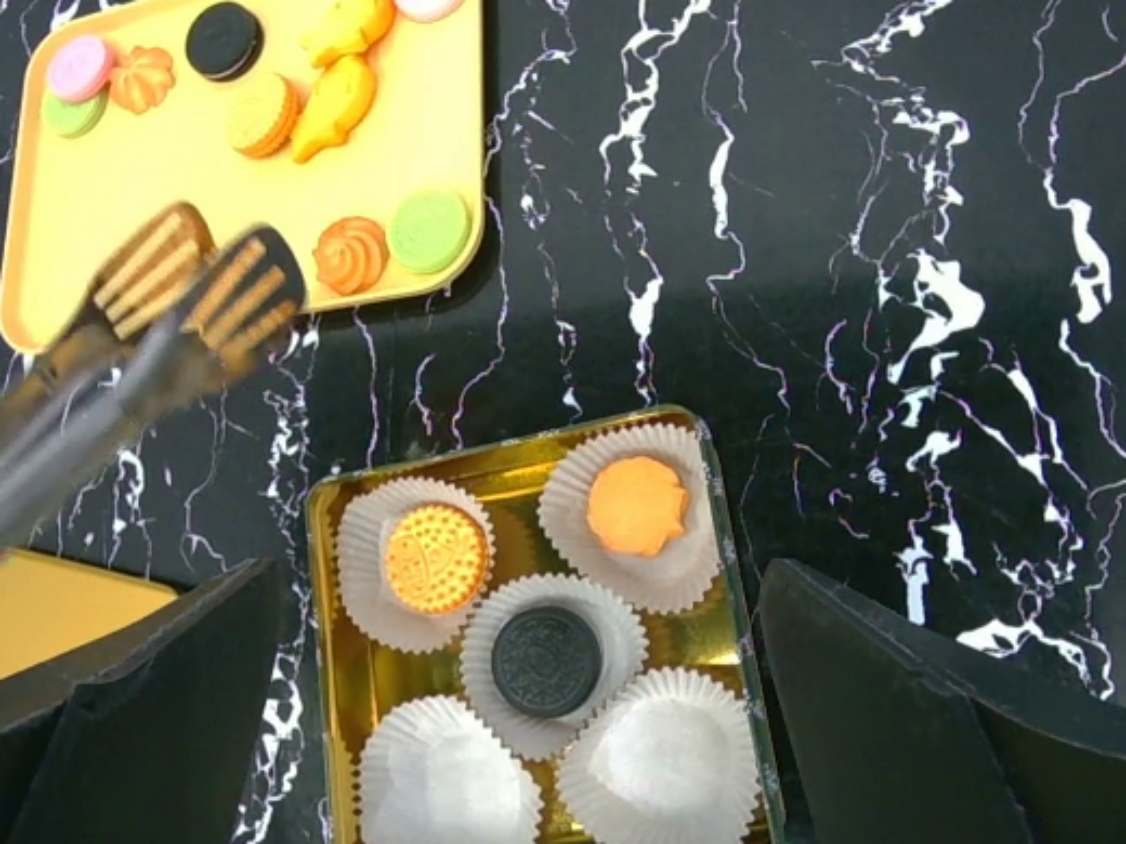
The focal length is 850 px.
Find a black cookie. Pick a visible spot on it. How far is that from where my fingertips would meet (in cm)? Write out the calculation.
Where the fingertips would meet: at (518, 583), depth ≈ 14.9 cm
Black cookie: at (546, 652), depth ≈ 35.2 cm
Ahead = object depth − fingertip depth = 35.2 − 14.9 = 20.3 cm
Right of the fingertips ≈ 0.9 cm
Down from the fingertips ≈ 5.5 cm
Straight-line distance = √(ahead² + right² + down²) = √(20.3² + 0.9² + 5.5²) = 21.1 cm
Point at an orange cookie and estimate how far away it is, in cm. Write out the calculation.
Location: (637, 500)
Edge pixels: (631, 553), (643, 458)
Size in the image = √((643 − 631)² + (553 − 458)²) = 96 px
True size ≈ 3.9 cm
Distance = focal length × true size / size in the image = 850 × 3.9 / 96 = 34.5 cm
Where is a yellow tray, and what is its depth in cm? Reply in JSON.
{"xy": [83, 193], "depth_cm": 51.0}
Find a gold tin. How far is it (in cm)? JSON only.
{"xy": [369, 678], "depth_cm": 37.2}
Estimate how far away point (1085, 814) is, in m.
0.063
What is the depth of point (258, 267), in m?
0.286
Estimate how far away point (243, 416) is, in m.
0.445
